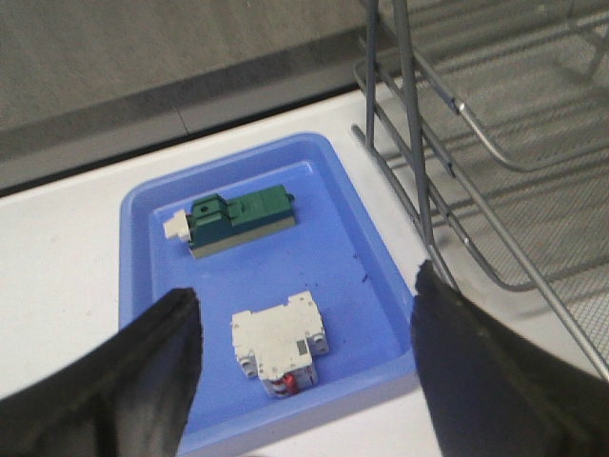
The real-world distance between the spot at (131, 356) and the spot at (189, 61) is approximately 56.7 cm.
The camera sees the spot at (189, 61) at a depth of 59.3 cm.
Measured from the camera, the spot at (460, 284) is 44.1 cm away.
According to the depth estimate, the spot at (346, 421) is 37.3 cm from the camera.
